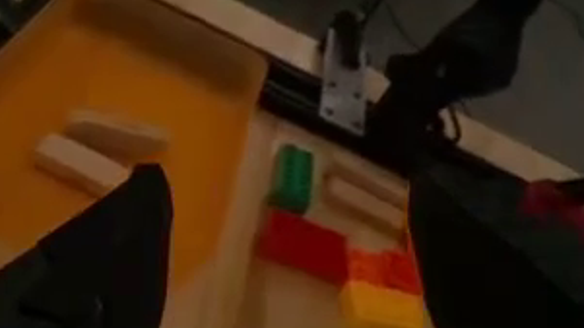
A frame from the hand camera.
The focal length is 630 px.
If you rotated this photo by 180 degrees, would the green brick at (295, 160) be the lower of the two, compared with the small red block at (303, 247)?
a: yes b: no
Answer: a
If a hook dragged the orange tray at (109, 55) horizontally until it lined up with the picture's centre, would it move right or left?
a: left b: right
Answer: b
